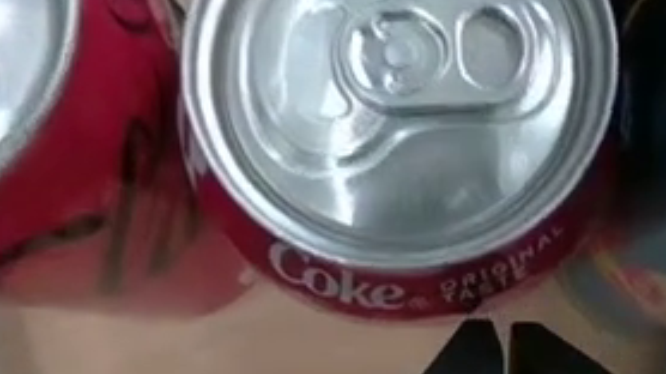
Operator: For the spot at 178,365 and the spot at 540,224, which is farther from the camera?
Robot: the spot at 178,365
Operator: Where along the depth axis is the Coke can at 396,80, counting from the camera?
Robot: 9.5 cm
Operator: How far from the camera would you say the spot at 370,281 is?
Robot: 9.6 cm
